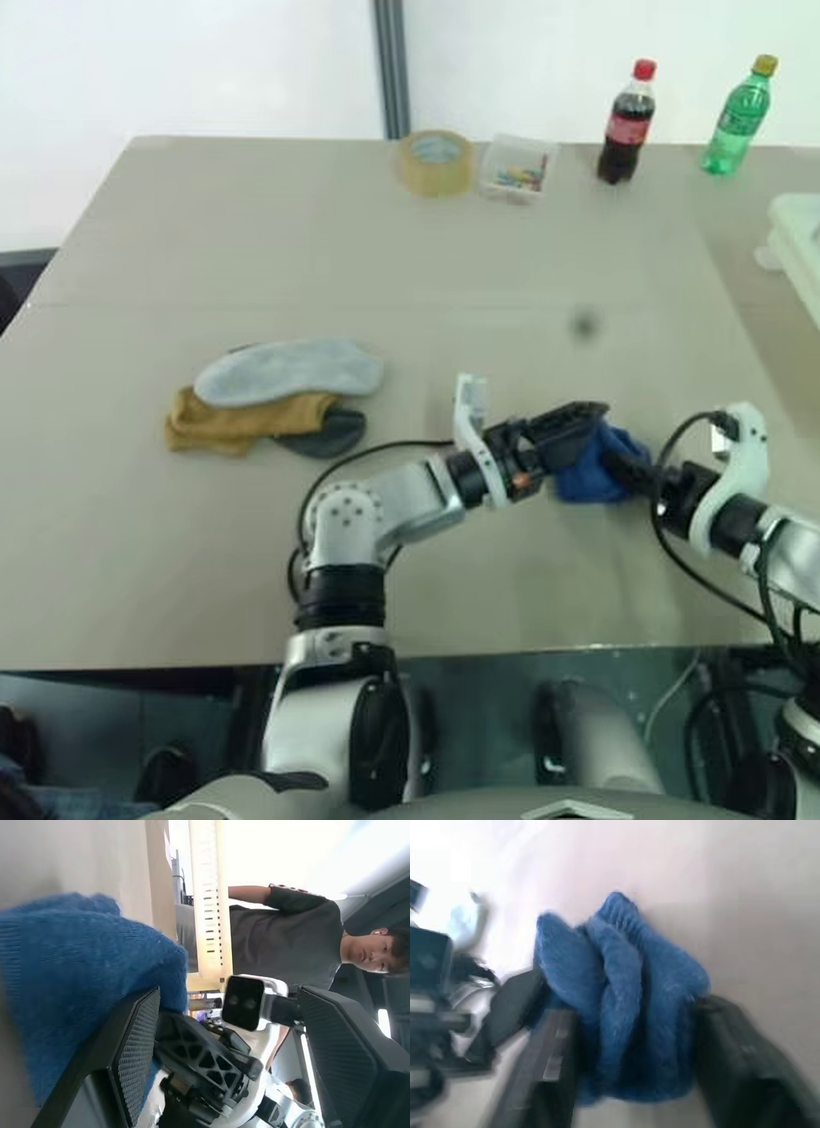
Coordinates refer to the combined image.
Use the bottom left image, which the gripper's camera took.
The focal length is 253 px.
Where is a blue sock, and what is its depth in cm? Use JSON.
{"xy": [70, 980], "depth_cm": 7.8}
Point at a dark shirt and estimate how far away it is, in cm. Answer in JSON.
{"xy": [288, 935], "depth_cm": 95.2}
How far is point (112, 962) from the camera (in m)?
0.085
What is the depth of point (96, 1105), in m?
0.059
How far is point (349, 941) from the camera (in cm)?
97.3
